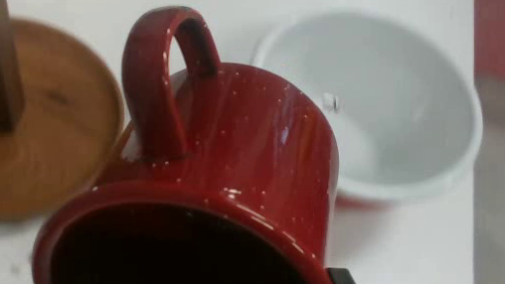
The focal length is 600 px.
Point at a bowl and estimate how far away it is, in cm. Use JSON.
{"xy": [402, 109], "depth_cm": 44.2}
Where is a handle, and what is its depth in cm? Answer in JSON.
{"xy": [150, 98], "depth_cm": 13.7}
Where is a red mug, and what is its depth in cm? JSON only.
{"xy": [239, 209], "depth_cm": 13.6}
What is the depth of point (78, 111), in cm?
41.4
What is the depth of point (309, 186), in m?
0.165
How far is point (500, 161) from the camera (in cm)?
152.1
